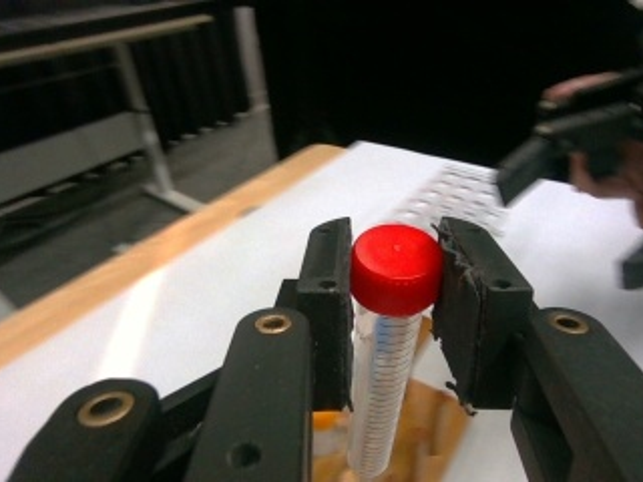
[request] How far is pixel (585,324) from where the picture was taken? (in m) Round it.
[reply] About 0.07 metres
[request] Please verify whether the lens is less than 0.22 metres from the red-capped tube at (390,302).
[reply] Yes
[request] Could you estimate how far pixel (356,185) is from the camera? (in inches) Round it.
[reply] About 25 inches
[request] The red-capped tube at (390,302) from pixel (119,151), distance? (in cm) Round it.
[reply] About 193 centimetres
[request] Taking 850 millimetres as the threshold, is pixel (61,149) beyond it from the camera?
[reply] Yes
